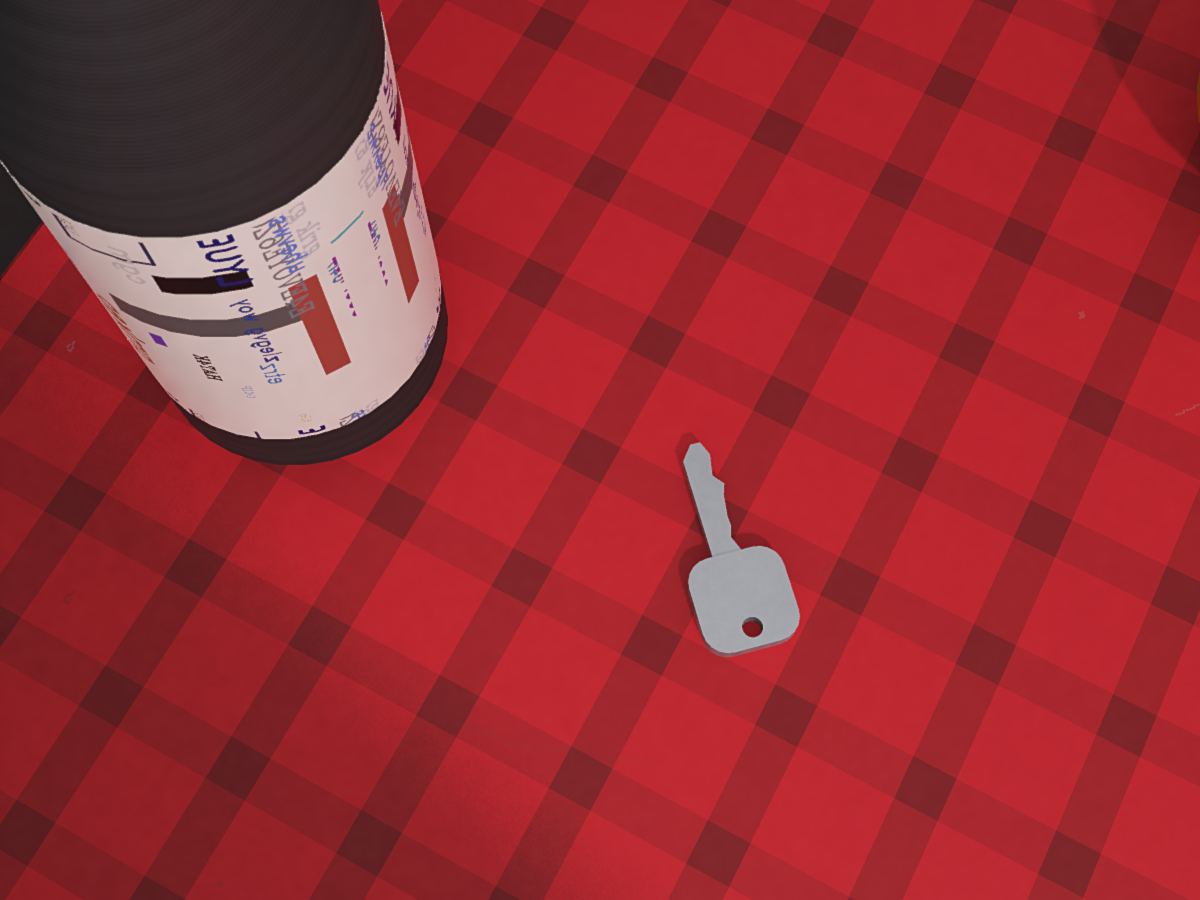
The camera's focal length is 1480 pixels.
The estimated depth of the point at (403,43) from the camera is 33.0 centimetres.
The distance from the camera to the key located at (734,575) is 28.3 centimetres.
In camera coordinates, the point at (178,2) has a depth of 18.0 centimetres.
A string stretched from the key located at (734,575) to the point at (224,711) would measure 10.0 centimetres.
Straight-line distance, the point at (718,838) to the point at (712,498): 6.4 centimetres.
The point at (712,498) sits 28.9 centimetres from the camera.
